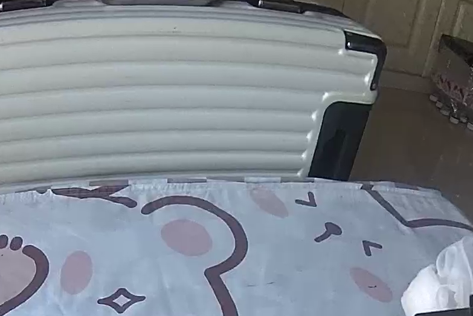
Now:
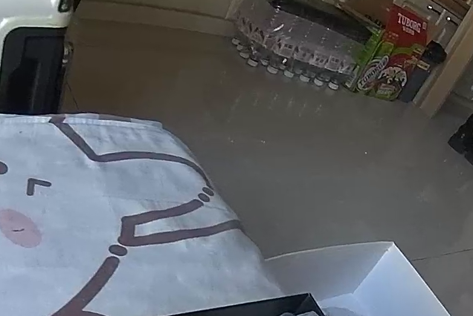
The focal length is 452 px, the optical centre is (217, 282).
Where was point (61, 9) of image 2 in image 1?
[372, 88]
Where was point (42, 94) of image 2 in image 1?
[346, 162]
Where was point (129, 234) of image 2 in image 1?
hidden
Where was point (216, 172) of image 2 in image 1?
hidden
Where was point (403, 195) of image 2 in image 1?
out of view
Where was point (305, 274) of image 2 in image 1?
out of view
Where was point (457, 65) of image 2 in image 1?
out of view
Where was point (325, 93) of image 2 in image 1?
out of view
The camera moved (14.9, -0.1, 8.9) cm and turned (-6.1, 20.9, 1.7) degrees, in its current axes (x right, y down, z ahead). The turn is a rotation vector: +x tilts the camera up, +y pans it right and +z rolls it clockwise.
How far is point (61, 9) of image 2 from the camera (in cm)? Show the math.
In image 1: (372, 88)
Lens distortion: too large to triangulate
Depth by eye: about 36.0 cm
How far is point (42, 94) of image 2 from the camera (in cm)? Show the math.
In image 1: (346, 162)
Lens distortion: too large to triangulate
Depth by eye: about 43.7 cm
